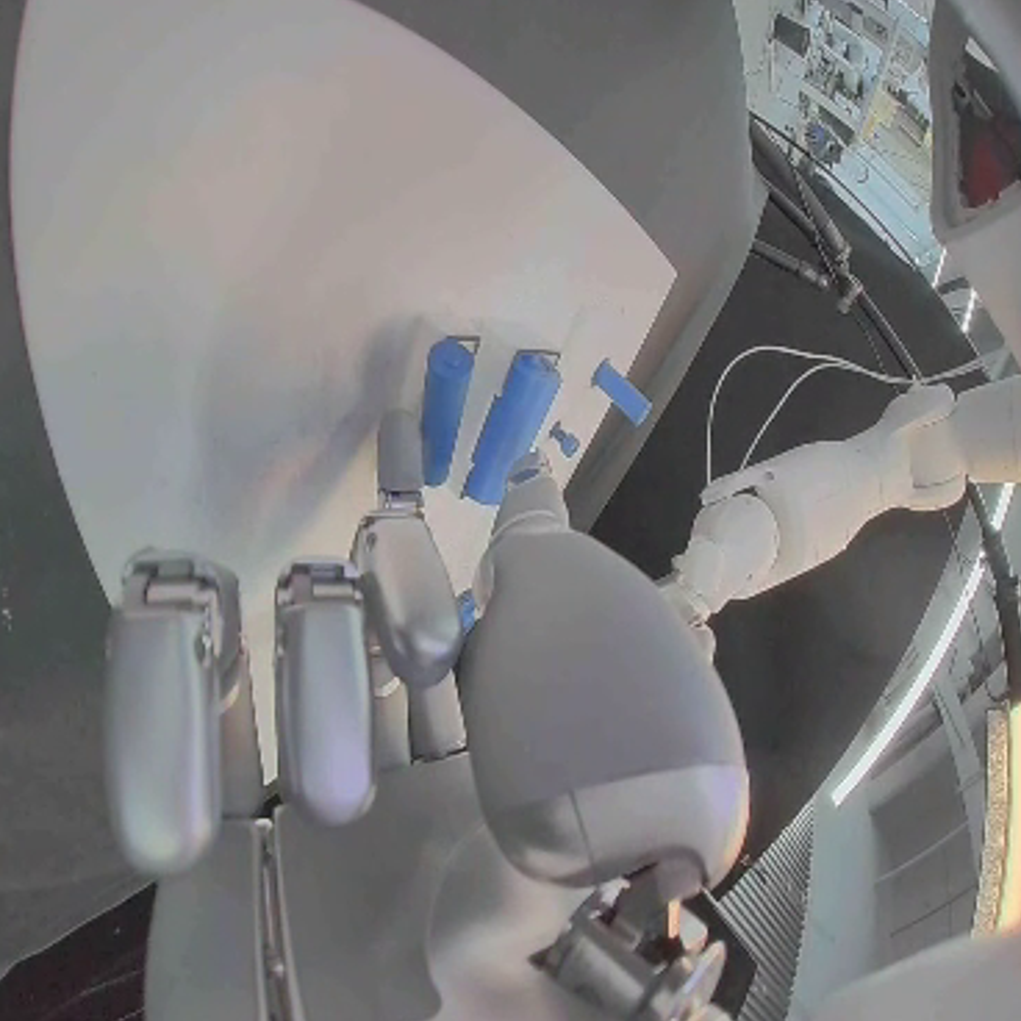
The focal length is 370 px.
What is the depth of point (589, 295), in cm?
18.9
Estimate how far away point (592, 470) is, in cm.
46.9
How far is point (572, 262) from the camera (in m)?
0.16
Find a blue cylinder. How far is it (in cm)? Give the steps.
Pixel: (534, 384)
Endpoints: (486, 417), (534, 439)
Size in pixels = √((534 − 486)² + (439 − 417)²) = 53 px
Physical size ≈ 2.3 cm
Distance = focal length × physical size ÷ size in pixels = 370 × 2.3 ÷ 53 = 16.1 cm
